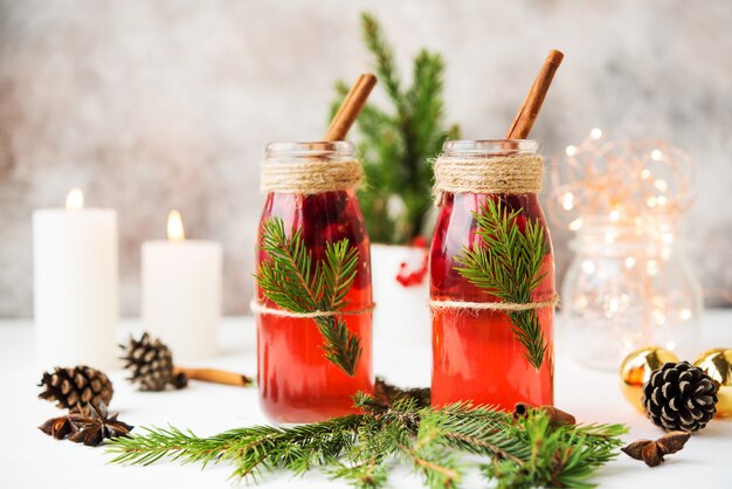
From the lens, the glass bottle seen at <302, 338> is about 63.5 centimeters away.
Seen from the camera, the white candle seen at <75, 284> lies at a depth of 77.9 centimeters.
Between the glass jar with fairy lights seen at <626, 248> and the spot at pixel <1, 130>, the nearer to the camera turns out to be the glass jar with fairy lights seen at <626, 248>.
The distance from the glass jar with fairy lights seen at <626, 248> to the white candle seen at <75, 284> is 34.8 centimeters.
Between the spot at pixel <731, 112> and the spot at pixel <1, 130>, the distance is 56.0 centimeters.
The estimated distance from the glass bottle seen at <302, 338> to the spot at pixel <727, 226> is 46.9 centimeters.
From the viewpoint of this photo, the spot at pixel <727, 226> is 97.3 centimeters away.
